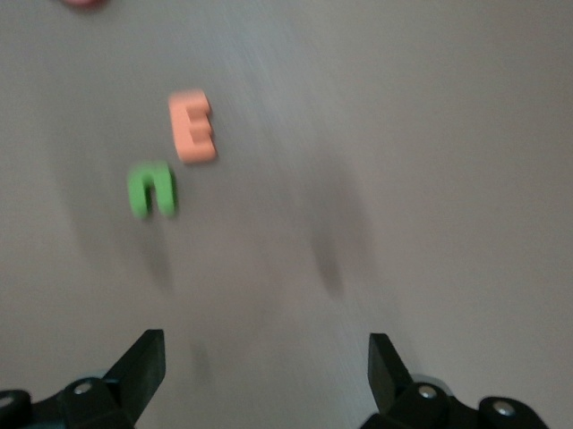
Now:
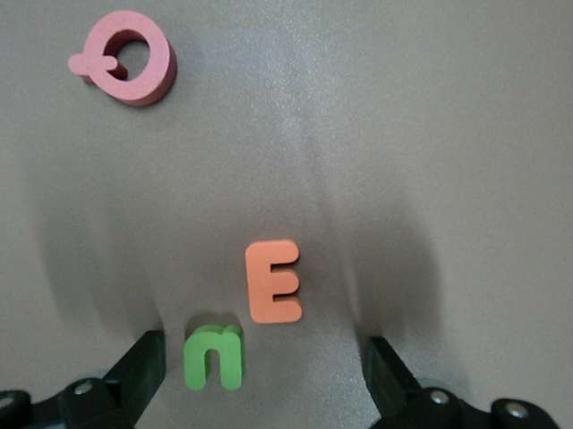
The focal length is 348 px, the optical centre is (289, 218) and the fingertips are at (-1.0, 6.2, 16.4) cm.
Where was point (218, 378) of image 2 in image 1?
[157, 208]
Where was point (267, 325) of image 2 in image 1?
[192, 166]
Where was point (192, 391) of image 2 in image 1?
[138, 220]
